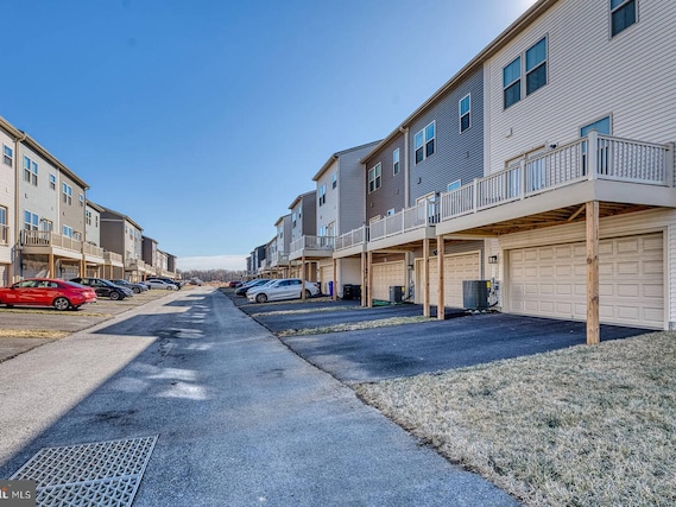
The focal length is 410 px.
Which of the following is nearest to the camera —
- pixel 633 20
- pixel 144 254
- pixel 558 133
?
pixel 633 20

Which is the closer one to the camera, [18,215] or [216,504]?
[216,504]

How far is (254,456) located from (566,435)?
2979 mm

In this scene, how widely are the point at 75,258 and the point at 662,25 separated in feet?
106

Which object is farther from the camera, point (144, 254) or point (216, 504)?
point (144, 254)

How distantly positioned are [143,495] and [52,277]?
26794mm

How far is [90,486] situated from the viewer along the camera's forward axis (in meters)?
3.17

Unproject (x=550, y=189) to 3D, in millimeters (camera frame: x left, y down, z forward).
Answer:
(-4839, -1459, 9278)

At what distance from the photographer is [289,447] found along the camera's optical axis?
3.98m

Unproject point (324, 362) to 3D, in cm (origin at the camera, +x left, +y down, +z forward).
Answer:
(25, 211, 781)

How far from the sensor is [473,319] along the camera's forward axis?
12.7 metres

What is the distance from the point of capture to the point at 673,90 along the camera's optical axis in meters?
8.88

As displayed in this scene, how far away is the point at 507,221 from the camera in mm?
11206

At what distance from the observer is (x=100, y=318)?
1606 cm

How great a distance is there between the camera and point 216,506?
2918 millimetres

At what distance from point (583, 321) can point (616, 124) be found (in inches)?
201

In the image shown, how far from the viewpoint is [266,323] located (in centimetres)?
1458

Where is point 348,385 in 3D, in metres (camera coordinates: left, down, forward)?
(-0.16, 2.00, 6.15)

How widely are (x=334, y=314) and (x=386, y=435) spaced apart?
12.6 meters

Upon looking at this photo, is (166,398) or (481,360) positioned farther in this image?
(481,360)

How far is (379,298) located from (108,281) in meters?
19.4

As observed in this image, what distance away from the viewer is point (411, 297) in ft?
66.7

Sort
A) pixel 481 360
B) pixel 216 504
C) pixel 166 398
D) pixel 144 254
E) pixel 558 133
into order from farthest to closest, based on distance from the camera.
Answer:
pixel 144 254 > pixel 558 133 > pixel 481 360 > pixel 166 398 > pixel 216 504
